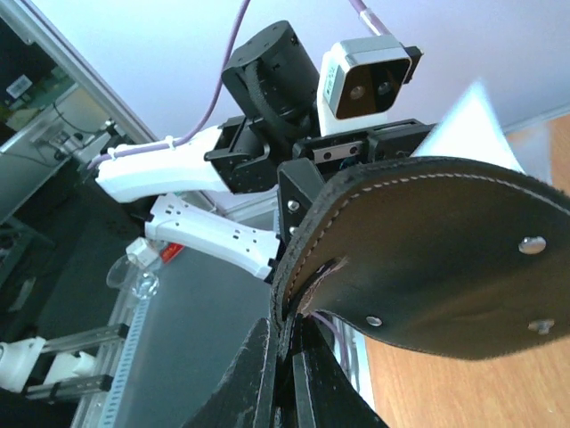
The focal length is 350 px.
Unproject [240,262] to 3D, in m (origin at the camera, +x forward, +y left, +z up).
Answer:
(0.528, 0.064, -0.077)

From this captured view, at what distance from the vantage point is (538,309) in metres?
0.120

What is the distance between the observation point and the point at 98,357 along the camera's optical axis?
31.79 inches

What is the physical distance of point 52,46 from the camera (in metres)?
0.600

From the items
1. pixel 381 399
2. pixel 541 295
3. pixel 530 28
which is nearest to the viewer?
pixel 541 295

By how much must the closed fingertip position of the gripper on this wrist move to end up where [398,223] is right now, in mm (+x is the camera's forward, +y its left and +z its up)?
(0, -31, 31)

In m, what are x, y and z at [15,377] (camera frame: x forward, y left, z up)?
(0.827, 0.636, -0.396)

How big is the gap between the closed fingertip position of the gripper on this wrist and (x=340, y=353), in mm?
500

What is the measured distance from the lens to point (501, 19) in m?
0.577

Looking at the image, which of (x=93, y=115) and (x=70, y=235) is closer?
(x=93, y=115)

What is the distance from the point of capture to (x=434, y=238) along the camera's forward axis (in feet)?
0.330

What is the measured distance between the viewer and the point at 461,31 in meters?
0.593

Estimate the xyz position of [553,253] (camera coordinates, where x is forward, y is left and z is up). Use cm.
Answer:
(10.4, -8.1, -1.3)

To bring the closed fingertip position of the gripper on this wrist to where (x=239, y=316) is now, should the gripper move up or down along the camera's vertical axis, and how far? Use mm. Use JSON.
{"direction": "down", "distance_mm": 171}

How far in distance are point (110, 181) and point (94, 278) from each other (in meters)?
2.631

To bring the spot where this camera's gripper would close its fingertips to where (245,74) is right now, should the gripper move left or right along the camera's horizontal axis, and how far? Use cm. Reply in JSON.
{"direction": "left", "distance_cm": 2.9}

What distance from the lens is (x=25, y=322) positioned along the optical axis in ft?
9.095

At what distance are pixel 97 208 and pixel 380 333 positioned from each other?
0.439 m

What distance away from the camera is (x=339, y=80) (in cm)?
20.4

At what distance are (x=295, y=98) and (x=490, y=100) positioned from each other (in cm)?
57.9

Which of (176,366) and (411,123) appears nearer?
(411,123)

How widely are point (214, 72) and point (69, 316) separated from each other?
8.472ft

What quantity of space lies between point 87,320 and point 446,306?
9.020ft

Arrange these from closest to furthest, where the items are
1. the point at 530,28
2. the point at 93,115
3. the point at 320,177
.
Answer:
the point at 320,177
the point at 530,28
the point at 93,115

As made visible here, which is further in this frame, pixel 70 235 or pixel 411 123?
pixel 70 235

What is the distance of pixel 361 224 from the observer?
0.093 meters

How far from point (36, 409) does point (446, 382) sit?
0.871 m
